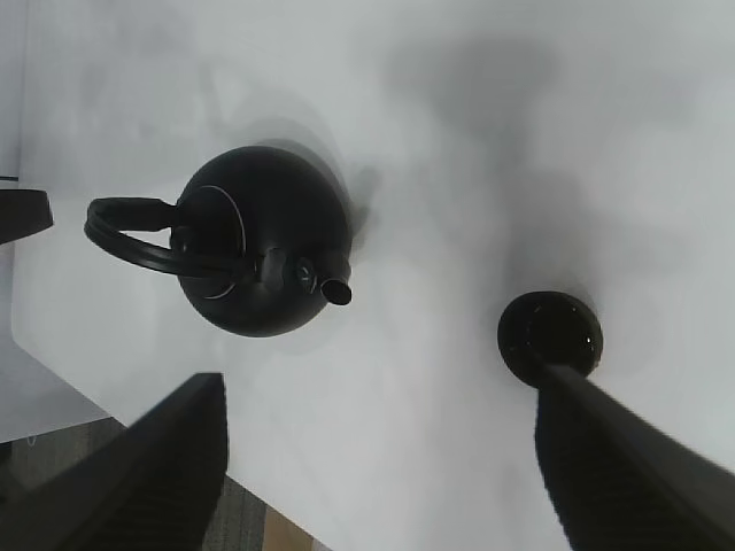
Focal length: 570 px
Q1. Which one is less deep in the scene, the point at 500,527 or the point at 384,326?
A1. the point at 500,527

Q2. Depth of the kettle at 265,256 from the viewer?
A2. 13.5 in

Q3. The point at 387,115 is how far from the camera?
A3. 15.4 in

Q4. Depth estimate for the point at 124,327, please.
A4. 21.9 in

Q5. The point at 440,243 is how far from the camera?
A5. 14.4 in

Q6. What's the depth to the point at 310,280?
A6. 13.0 in

